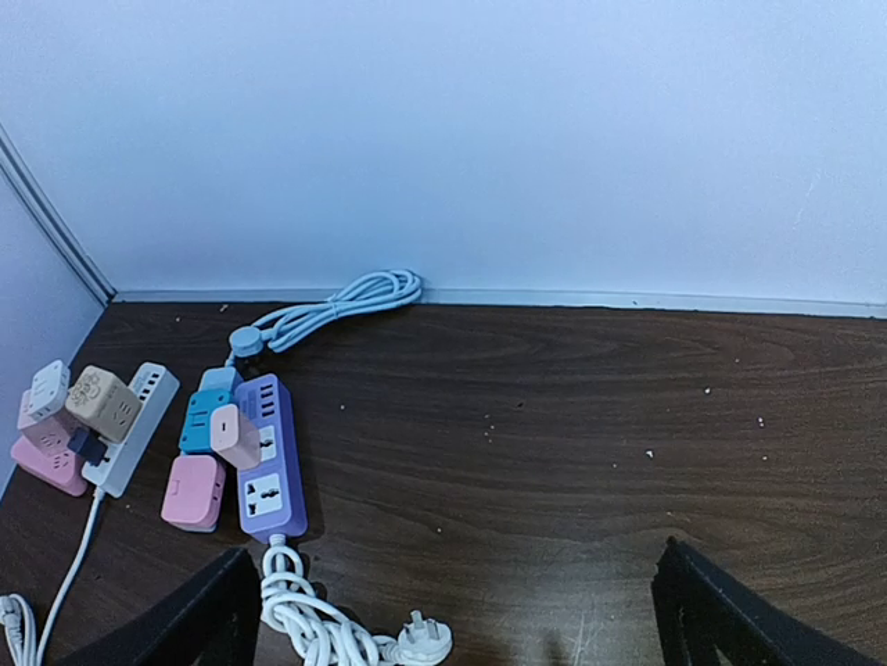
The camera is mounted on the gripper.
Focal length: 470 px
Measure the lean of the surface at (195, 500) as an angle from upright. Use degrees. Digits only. 88
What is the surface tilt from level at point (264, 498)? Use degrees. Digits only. 1
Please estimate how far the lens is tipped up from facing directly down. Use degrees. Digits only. 41
